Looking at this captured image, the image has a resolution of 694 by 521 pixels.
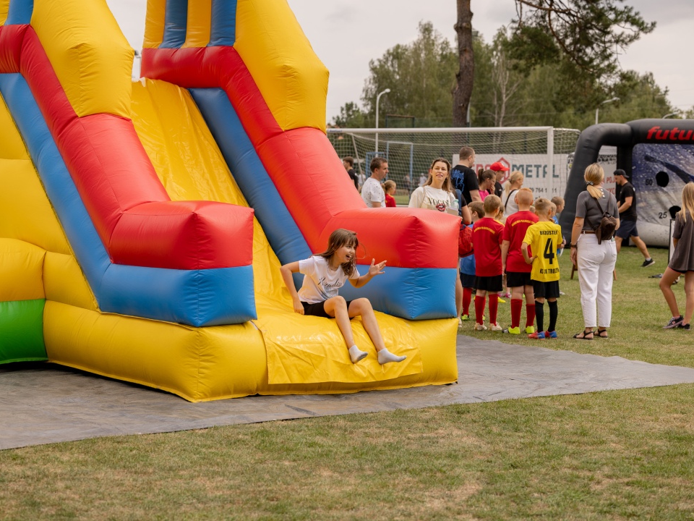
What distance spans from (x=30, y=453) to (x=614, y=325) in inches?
358

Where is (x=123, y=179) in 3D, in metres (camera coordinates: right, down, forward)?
(-1.44, -0.52, 10.44)

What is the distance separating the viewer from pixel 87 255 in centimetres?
1052

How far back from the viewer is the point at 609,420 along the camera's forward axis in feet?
28.8

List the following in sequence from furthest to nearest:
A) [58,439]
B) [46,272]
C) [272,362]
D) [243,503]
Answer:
[46,272] → [272,362] → [58,439] → [243,503]

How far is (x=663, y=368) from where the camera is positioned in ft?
37.4

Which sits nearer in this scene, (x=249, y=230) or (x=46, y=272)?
(x=249, y=230)

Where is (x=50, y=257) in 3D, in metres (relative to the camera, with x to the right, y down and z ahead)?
(-2.06, -0.02, 11.20)

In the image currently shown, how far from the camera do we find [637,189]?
1137 inches

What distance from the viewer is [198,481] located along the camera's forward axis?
666cm

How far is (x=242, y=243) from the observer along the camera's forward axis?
9408mm

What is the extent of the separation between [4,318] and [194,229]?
8.05ft

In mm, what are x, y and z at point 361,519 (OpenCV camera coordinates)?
(54, 953, 5946)

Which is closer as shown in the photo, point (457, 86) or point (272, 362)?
point (272, 362)

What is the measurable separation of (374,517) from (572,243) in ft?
27.4

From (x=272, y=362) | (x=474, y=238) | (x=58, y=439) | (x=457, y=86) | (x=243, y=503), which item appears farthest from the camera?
(x=457, y=86)

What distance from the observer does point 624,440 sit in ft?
26.4

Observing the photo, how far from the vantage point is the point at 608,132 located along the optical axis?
91.0ft

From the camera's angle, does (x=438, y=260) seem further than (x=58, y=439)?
Yes

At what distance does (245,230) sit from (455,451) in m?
2.38

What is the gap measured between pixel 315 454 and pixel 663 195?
72.4 feet

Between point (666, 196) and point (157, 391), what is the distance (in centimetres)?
2023

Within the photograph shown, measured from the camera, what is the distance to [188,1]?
13613mm
